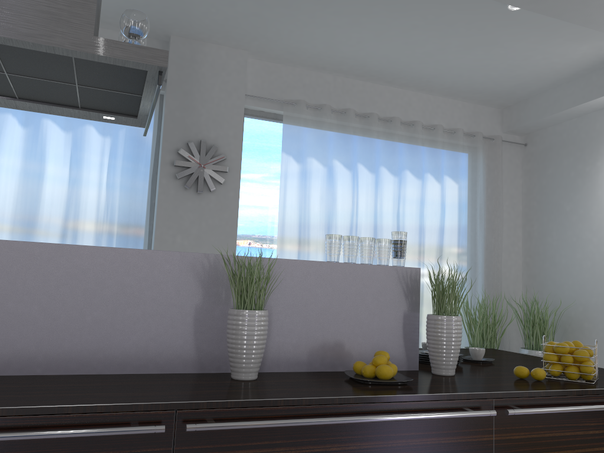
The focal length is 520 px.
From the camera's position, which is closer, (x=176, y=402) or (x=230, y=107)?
(x=176, y=402)

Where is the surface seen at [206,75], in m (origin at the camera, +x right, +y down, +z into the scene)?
(-0.92, -1.46, 5.03)

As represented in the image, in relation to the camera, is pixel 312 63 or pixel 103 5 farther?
pixel 312 63

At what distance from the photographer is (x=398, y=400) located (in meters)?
1.70

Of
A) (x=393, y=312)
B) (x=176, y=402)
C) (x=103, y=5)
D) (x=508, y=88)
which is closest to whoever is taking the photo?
(x=176, y=402)

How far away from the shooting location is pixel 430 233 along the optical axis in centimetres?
586

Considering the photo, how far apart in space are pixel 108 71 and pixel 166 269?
0.89 m

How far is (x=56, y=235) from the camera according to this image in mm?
4483

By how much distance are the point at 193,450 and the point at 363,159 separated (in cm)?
451

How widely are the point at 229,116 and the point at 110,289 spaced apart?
3459 millimetres

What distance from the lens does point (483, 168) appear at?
625 centimetres

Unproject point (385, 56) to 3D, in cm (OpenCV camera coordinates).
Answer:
(83, -168, 519)

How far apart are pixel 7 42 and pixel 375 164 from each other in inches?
164

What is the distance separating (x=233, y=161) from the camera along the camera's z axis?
5.05 meters

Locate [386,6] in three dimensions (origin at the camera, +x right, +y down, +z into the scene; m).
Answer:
(0.69, -1.80, 4.27)

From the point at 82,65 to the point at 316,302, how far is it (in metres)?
1.35

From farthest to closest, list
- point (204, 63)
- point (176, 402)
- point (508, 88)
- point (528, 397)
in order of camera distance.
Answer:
point (508, 88)
point (204, 63)
point (528, 397)
point (176, 402)

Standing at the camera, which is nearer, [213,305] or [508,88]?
[213,305]

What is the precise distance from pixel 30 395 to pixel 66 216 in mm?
3378

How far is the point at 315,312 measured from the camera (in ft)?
7.01

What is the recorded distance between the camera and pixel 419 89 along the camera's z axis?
5974mm

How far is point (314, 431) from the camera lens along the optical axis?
1595 millimetres

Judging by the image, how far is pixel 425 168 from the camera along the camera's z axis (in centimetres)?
595
